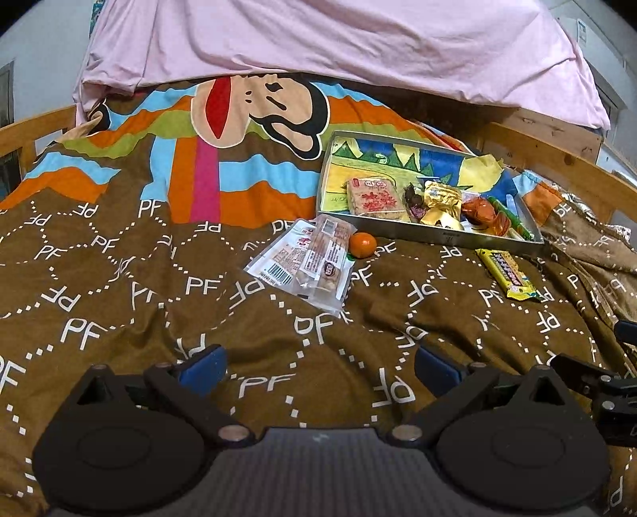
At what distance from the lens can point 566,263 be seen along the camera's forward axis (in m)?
0.321

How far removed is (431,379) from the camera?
116mm

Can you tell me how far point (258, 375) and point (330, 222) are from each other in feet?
0.679

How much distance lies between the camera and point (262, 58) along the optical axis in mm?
544

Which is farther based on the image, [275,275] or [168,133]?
[168,133]

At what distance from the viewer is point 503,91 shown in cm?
53.3

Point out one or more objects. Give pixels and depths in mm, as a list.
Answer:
- metal tray [446,238]: 373 mm
- yellow candy bar [508,275]: 311 mm
- pink sheet [339,44]: 545 mm
- small orange [362,243]: 347 mm

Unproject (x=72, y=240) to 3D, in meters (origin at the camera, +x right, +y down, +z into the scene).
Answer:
(-0.269, -0.038, 0.232)

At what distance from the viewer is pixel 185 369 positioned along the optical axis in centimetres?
9.8

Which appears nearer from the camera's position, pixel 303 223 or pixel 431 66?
pixel 303 223

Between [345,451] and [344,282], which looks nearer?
[345,451]

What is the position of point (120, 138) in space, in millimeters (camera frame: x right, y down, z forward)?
(-399, -273, 440)

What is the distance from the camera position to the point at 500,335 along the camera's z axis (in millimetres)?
213

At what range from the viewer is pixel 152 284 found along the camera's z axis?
0.229 metres

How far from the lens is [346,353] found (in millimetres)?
197

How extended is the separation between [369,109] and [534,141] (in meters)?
0.397

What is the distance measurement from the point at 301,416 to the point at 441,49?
778mm

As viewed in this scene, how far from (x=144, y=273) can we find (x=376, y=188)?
1.107 ft
